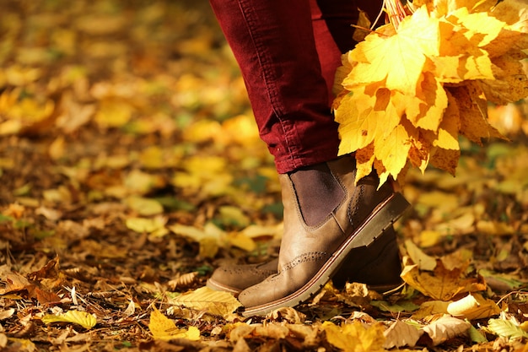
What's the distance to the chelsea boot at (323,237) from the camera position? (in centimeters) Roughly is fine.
It's about 130cm away.

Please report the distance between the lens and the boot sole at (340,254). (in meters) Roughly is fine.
Its depth is about 1.30m.

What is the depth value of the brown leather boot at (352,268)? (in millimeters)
Roughly 1400mm from the viewpoint.

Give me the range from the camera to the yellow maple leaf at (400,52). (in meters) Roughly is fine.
Maybe 1.19m.

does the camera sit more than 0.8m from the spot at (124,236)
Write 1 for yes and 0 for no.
1

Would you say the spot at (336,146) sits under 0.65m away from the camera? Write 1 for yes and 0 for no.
0

